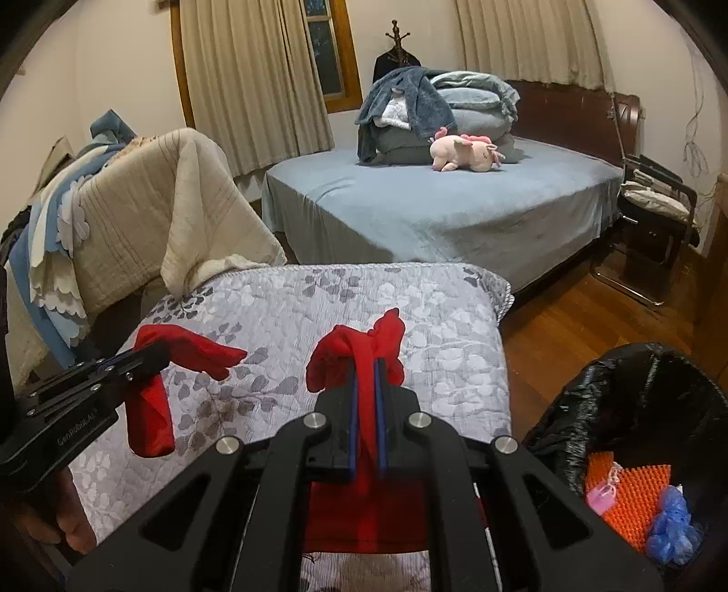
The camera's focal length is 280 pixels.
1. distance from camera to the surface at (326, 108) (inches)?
Around 85.3 inches.
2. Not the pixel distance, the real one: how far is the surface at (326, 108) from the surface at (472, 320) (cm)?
Around 265.8 centimeters.
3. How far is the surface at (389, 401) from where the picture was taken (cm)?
Around 9.0 centimeters.
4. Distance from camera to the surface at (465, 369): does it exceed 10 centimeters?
Yes.
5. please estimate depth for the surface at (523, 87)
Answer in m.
Around 1.556 meters.
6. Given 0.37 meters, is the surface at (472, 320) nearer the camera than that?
Yes.
